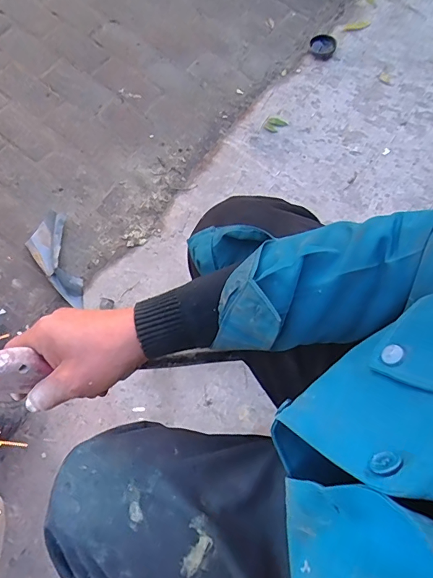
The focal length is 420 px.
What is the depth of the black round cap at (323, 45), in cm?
120.0
